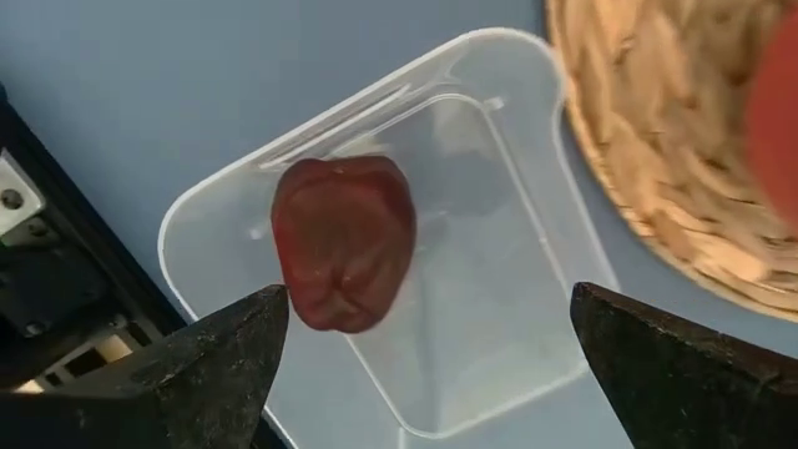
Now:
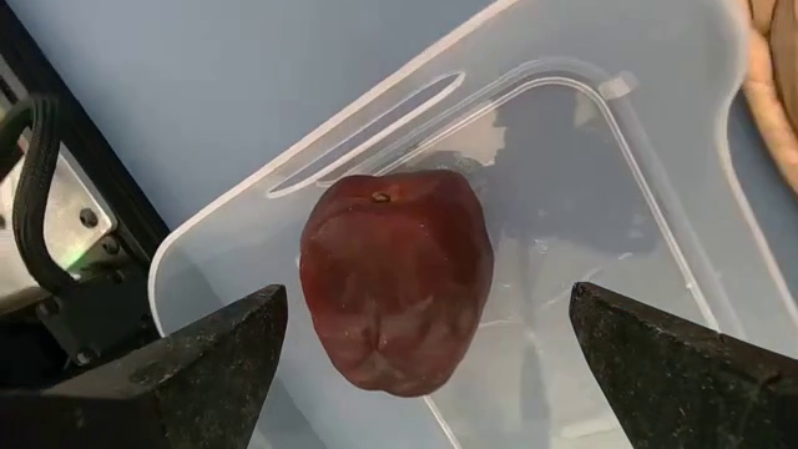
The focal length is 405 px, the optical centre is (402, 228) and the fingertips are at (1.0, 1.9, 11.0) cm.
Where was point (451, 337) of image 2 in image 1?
[395, 275]
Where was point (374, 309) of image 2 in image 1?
[340, 254]
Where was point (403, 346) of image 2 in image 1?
[361, 282]
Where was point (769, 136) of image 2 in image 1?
[580, 139]
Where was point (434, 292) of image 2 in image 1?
[385, 238]
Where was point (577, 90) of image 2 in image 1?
[469, 103]
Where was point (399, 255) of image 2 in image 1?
[358, 212]
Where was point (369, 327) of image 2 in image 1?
[335, 267]
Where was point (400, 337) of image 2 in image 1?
[360, 274]
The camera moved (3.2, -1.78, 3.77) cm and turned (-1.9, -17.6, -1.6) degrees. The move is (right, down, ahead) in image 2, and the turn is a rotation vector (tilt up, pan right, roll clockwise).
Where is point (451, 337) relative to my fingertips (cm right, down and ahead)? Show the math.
Same point in image 1: (395, 275)
Lens distortion: small
With the camera's turn undone = (395, 275) rotated by (1.9, 17.6, 1.6) degrees = (521, 265)
Parallax in y = 265 − 337 = -72 px
Pixels from centre = 265 − 228 = 37 px
Depth = (focal length × move down − pixels from centre × move ahead) ÷ parallax = (405 × (-1.78) − 37 × 3.77) ÷ (-72) = (-720.9 − 139.49) ÷ (-72) = -860.39 ÷ (-72) = 11.9 cm
Right of the camera = (x − centre x) × depth ÷ focal length = (451 − 402) × 11.9 ÷ 405 = 1.4 cm
Down from the camera = (y − centre y) × depth ÷ focal length = (337 − 228) × 11.9 ÷ 405 = 3.2 cm
Offset = (right, down, depth) − fingertips = (1.4, 3.2, 11.9) − (1.0, 1.9, 11.0) = (0.4, 1.3, 0.9) cm
Between the fingers? maybe
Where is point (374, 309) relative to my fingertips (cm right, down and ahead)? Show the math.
Same point in image 1: (340, 254)
Lens distortion: small
With the camera's turn undone = (340, 254) rotated by (1.9, 17.6, 1.6) degrees = (465, 240)
Parallax in x = 465 − 374 = 91 px
Pixels from centre = 465 − 402 = 63 px
Depth = (focal length × move right − pixels from centre × move ahead) ÷ parallax = (405 × 3.2 − 63 × 3.77) ÷ 91 = (1296 − 237.51) ÷ 91 = 1058.49 ÷ 91 = 11.6 cm
Right of the camera = (x − centre x) × depth ÷ focal length = (374 − 402) × 11.6 ÷ 405 = -0.8 cm
Down from the camera = (y − centre y) × depth ÷ focal length = (309 − 228) × 11.6 ÷ 405 = 2.3 cm
Offset = (right, down, depth) − fingertips = (-0.8, 2.3, 11.6) − (1.0, 1.9, 11.0) = (-1.8, 0.4, 0.6) cm
Between the fingers? yes
